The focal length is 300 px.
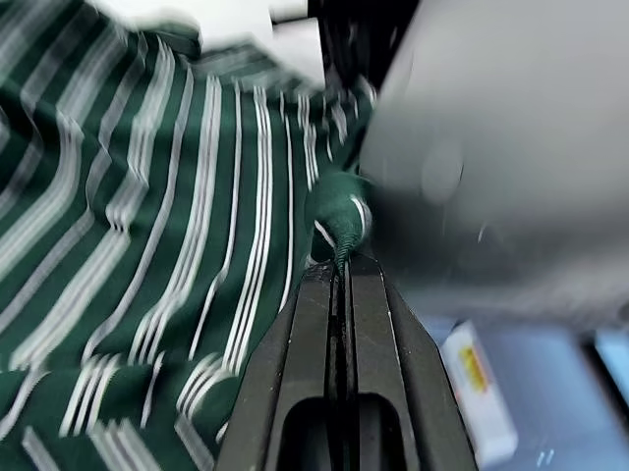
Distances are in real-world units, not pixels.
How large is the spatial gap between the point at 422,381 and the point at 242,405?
1.31 inches

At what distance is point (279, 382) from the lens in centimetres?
5.6

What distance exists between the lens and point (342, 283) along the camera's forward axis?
3.05 inches

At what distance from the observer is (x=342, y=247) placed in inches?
3.46

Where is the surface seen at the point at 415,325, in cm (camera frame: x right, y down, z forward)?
(1.9, 1.6, 6.4)

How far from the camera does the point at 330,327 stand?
6.5 cm

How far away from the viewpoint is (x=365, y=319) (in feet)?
0.211

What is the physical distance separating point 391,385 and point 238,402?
0.028m

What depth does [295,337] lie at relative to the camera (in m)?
0.063

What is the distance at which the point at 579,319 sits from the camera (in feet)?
0.385

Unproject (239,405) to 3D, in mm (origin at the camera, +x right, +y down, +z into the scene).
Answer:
(-16, 28, 54)

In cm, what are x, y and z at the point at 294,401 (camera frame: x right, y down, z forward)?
(-0.6, 2.7, 5.4)

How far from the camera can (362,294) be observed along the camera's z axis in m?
0.070

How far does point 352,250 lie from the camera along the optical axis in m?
0.087
